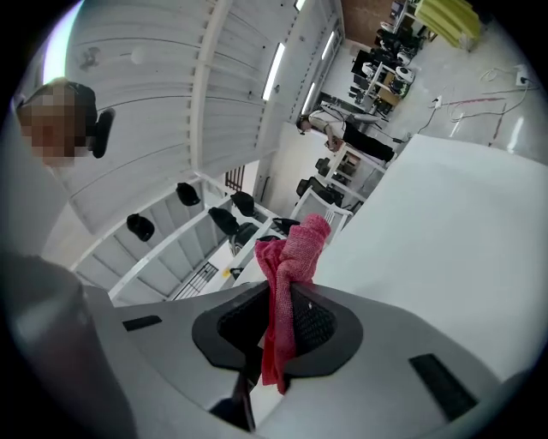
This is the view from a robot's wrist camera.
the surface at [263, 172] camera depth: 4.80 m
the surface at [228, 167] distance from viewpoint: 2.65 m
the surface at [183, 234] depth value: 0.74 m
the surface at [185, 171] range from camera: 1.95 m
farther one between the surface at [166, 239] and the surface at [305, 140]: The surface at [305, 140]
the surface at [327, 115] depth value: 1.52 m
